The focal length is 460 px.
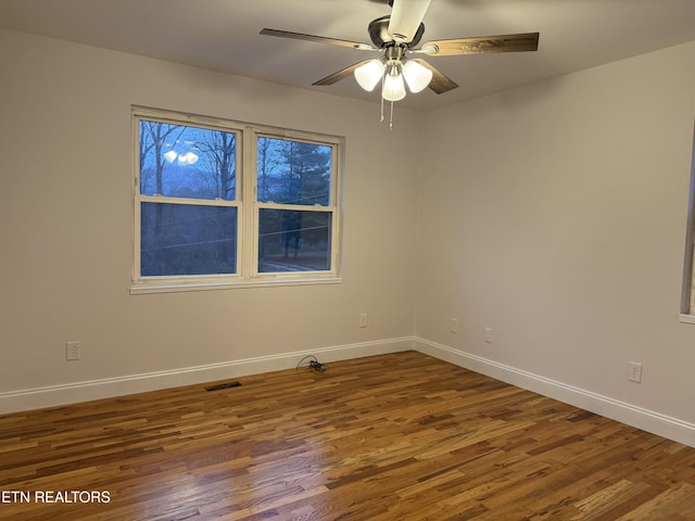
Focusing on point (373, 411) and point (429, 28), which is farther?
point (373, 411)

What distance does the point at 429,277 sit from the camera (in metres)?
4.64

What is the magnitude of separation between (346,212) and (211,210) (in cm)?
123

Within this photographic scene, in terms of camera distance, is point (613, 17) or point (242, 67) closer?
point (613, 17)

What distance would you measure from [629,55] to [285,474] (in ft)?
10.8

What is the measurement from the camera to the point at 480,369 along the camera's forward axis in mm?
4090

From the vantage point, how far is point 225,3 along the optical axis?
2.45m

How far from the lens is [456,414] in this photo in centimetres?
319

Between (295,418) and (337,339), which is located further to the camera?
(337,339)

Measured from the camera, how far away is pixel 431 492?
2.23m

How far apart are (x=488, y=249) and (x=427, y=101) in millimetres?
1467

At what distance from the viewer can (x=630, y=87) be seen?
3027 mm

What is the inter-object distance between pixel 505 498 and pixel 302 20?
2716 mm

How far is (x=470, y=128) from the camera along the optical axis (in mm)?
4156

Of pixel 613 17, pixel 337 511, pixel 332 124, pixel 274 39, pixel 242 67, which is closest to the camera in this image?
pixel 337 511

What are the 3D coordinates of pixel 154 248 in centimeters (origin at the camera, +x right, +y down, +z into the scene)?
(-147, -9, 351)

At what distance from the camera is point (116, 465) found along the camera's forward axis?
7.84ft

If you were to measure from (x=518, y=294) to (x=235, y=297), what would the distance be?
2321mm

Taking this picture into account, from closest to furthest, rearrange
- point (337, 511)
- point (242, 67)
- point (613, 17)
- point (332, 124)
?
point (337, 511)
point (613, 17)
point (242, 67)
point (332, 124)

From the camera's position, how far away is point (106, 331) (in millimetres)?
3277

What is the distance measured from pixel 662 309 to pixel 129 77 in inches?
152

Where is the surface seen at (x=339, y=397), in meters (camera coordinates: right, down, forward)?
(-0.06, 1.01, 3.41)

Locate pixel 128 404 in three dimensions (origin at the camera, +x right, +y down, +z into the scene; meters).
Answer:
(-1.51, 0.99, 3.19)
